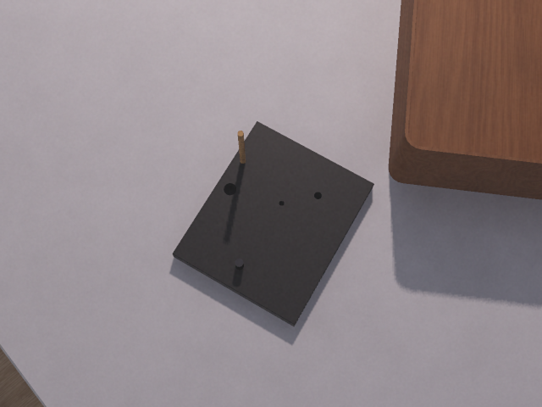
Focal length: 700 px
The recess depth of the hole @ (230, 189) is 0.8 cm.
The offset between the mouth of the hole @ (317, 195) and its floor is 0.7 cm.
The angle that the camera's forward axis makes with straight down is 18°.
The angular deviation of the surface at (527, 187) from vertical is 0°.
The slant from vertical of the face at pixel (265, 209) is 90°.
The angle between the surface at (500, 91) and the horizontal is 0°.
